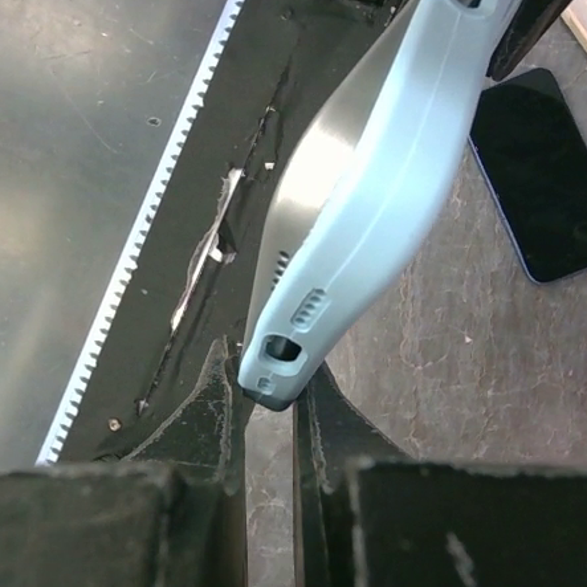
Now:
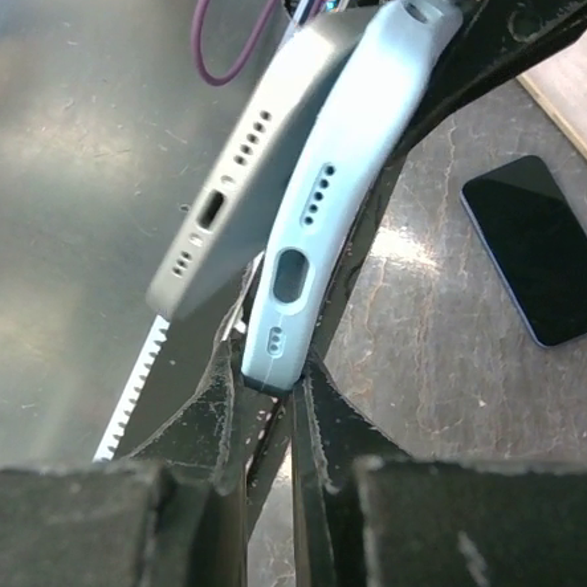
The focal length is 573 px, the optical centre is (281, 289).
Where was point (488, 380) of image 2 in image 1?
[476, 316]
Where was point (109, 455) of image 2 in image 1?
[82, 389]
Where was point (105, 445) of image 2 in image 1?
[77, 376]
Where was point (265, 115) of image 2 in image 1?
moved
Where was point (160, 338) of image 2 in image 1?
[131, 266]
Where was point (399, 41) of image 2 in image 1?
moved
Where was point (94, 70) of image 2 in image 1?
out of view
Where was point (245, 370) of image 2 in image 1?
on the gripper
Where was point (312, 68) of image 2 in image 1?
moved
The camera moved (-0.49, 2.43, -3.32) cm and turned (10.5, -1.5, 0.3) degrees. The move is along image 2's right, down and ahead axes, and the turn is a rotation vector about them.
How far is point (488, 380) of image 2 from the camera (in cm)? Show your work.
Match in image 1: (476, 316)
Lens distortion: small
With the camera's turn undone = (476, 316) rotated by (-10.5, 1.5, -0.3) degrees = (499, 423)
Parallax in y = 423 - 380 = 43 px
Pixels from centre = 423 - 289 = 134 px
Depth = (focal length × move down - pixels from centre × move ahead) / parallax = (573 × 2.43 - 134 × (-3.32)) / 43 = (1392.39 - (-444.88)) / 43 = 1837.27 / 43 = 42.7 cm
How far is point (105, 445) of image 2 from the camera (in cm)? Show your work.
Match in image 1: (77, 376)
Lens distortion: small
With the camera's turn undone = (77, 376) rotated by (-10.5, 1.5, -0.3) degrees = (86, 488)
Parallax in y = 488 - 445 = 43 px
Pixels from centre = 488 - 289 = 199 px
Depth = (focal length × move down - pixels from centre × move ahead) / parallax = (573 × 2.43 - 199 × (-3.32)) / 43 = (1392.39 - (-660.68)) / 43 = 2053.07 / 43 = 47.7 cm
